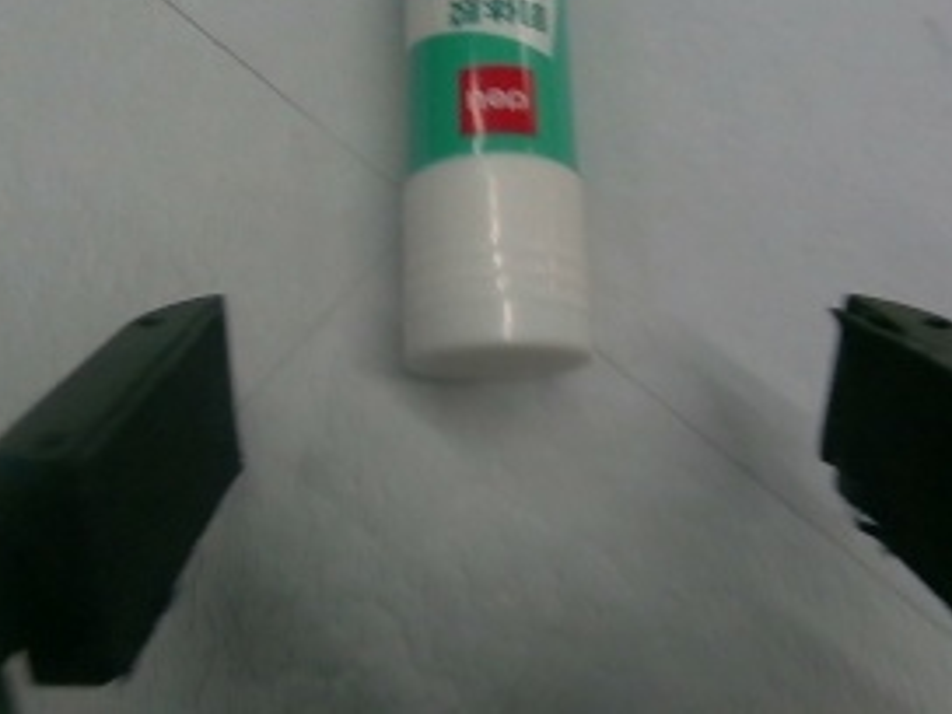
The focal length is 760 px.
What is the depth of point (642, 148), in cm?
12.9
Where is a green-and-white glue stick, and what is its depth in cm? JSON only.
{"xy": [495, 243], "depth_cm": 9.7}
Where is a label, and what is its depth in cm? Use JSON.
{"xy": [484, 5], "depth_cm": 10.7}
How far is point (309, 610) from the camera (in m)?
0.11
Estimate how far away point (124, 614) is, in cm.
6.6
